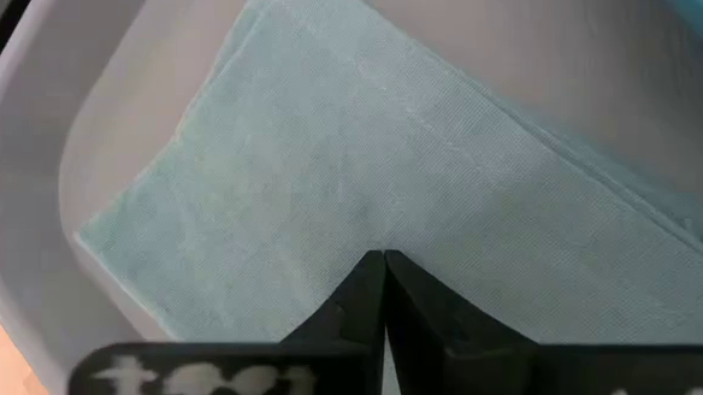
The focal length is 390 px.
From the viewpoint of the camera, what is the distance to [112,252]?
14.4cm

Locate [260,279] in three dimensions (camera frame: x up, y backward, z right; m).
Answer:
(-0.027, -0.126, -0.029)

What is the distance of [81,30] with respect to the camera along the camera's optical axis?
5.64 inches

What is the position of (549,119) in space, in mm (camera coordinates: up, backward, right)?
(21, -105, 54)

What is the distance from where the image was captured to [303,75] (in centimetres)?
12.8

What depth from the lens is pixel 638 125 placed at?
0.324ft

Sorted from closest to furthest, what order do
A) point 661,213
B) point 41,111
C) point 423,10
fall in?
point 661,213, point 423,10, point 41,111

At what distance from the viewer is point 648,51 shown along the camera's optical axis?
0.328ft

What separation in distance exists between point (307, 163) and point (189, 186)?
46mm

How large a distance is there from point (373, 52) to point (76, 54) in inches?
4.45

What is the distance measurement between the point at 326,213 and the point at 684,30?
10.6 cm

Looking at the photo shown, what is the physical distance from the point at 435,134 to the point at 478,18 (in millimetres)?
36

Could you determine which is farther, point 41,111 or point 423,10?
point 41,111

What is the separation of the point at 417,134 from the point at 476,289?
0.05m

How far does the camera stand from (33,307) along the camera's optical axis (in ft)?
0.45

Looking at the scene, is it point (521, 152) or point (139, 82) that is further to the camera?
point (139, 82)

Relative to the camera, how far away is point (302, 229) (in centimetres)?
12.3

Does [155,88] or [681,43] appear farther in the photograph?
[155,88]

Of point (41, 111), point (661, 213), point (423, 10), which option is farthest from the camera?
point (41, 111)

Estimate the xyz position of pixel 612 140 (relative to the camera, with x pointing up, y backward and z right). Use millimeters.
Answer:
(15, -100, 68)

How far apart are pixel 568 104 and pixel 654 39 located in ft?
0.09

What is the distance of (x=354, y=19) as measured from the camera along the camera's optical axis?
125 mm

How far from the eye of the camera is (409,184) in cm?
11.4
